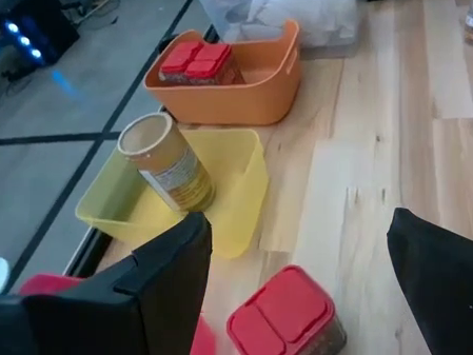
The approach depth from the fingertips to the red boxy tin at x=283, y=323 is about eight centimetres.
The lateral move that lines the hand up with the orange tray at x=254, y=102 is three centimetres left.
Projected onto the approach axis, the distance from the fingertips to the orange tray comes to thirty-three centimetres.
